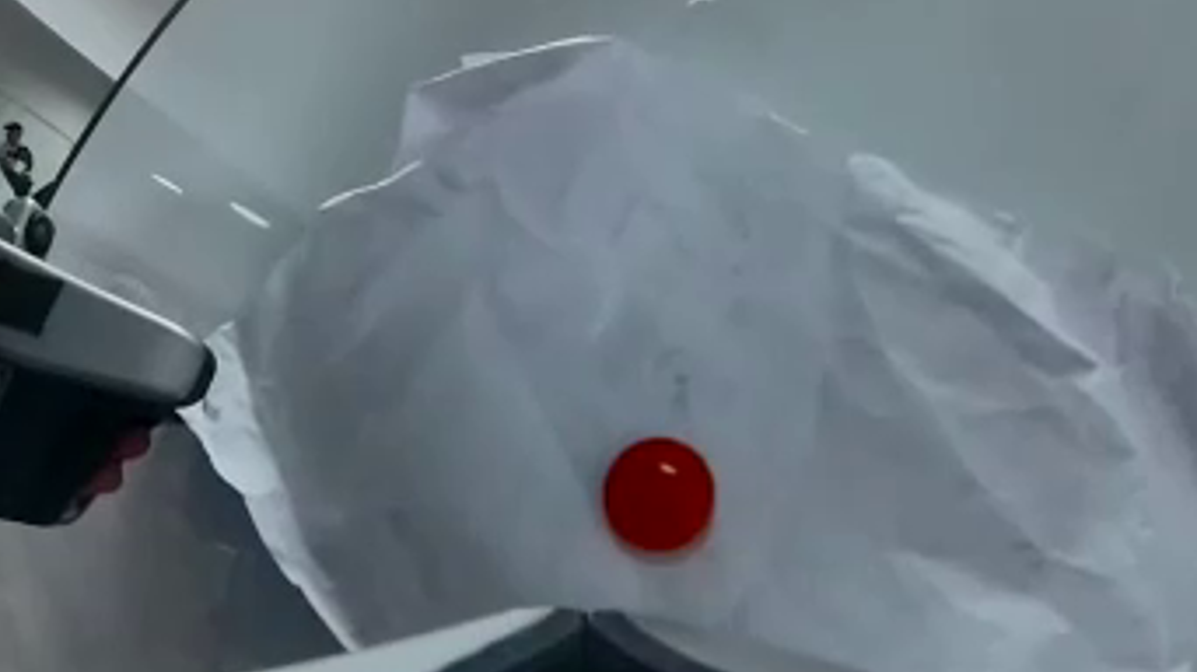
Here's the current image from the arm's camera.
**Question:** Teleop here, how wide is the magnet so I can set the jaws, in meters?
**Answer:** 0.029m

